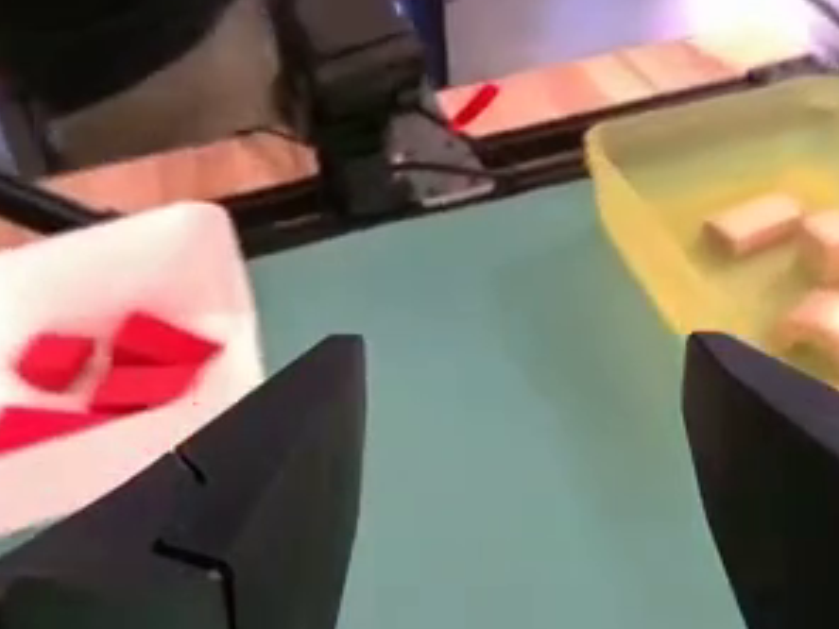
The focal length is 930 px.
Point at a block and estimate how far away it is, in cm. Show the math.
Position in the image: (154, 344)
Edges: (114, 338), (202, 338)
Size in pixels = 202 - 114 = 88 px
Physical size ≈ 4.9 cm
Depth = focal length · physical size / size in pixels = 930 · 4.9 / 88 = 51.8 cm
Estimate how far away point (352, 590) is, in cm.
42.2
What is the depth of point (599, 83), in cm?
77.5
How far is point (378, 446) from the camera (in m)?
0.487
